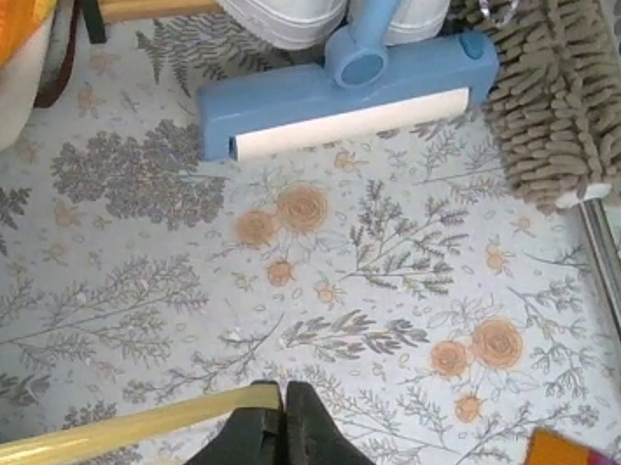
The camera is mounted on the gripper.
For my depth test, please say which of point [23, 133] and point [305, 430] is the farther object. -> point [23, 133]
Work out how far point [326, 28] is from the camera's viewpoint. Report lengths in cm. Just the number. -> 49.3
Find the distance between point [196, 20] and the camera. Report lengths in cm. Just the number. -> 56.4
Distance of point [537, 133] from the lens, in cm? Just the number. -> 52.1
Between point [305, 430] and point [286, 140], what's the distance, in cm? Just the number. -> 41.7
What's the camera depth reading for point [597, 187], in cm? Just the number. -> 51.7
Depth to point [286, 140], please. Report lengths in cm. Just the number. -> 51.1
